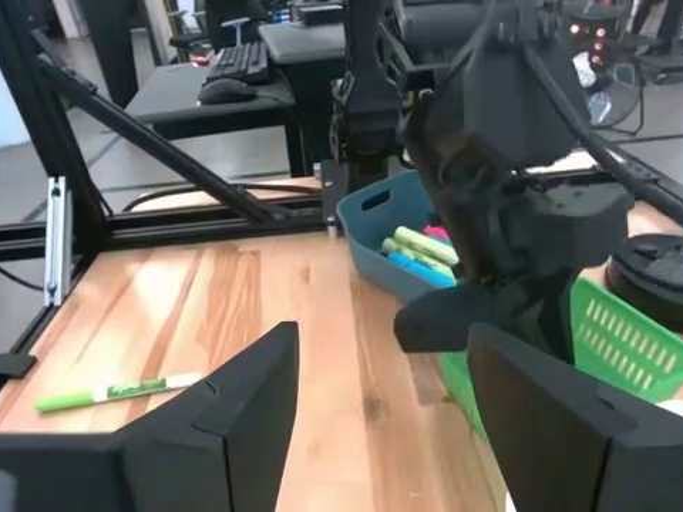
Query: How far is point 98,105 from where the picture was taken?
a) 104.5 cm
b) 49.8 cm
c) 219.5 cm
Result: b
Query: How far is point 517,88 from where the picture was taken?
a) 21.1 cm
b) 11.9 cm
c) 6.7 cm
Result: a
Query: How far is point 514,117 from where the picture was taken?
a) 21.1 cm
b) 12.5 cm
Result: a
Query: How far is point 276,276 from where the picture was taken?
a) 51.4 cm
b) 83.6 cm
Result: a
